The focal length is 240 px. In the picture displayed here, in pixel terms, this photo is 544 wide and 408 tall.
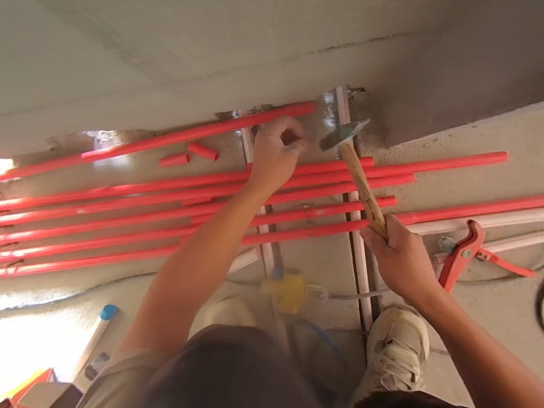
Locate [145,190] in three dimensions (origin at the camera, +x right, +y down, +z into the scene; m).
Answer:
(-0.271, -0.029, 0.504)

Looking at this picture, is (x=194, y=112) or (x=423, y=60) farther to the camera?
(x=194, y=112)

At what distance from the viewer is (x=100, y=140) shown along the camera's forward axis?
1.668 feet

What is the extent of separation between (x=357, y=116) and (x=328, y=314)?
0.410m

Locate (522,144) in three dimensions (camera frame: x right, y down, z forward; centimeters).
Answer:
(46.9, -11.1, 44.1)

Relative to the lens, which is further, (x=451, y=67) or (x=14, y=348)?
(x=14, y=348)

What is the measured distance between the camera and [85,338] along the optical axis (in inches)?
22.52

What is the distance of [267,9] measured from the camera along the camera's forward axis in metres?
0.185

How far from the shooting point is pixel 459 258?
434 mm

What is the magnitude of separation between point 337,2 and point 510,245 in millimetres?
539

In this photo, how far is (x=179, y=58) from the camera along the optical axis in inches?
9.18

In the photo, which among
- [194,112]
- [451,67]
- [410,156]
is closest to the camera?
[451,67]

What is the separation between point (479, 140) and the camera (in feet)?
1.488

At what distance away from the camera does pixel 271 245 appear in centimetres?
51.1

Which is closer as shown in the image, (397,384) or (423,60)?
(423,60)

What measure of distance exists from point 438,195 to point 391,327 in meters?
0.275

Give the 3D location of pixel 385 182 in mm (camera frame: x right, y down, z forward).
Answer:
(211, -40, 437)

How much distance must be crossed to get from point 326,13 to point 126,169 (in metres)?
0.489

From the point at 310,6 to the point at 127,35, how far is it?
0.148m

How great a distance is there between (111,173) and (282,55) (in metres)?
0.462

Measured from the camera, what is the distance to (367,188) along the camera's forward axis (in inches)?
14.54

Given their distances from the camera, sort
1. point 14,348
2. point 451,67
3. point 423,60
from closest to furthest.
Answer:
1. point 451,67
2. point 423,60
3. point 14,348

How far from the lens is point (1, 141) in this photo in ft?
1.381
